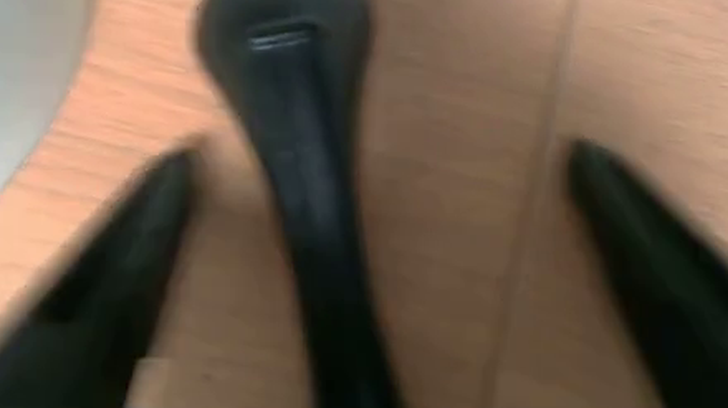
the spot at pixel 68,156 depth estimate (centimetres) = 15
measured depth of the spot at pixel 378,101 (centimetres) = 15
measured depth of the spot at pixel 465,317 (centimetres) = 13
